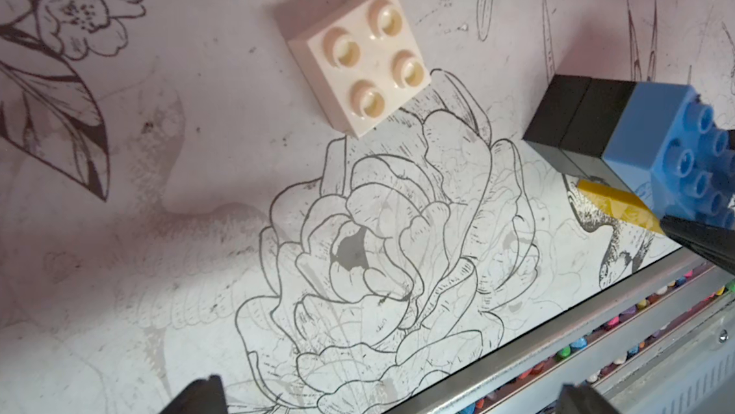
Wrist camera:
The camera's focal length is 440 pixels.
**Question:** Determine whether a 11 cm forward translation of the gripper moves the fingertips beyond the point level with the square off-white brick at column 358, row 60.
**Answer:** yep

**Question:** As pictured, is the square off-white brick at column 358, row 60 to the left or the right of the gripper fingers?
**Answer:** left

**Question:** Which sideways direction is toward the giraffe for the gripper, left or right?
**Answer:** right

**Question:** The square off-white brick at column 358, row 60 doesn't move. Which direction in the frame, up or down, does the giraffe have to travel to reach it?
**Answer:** up

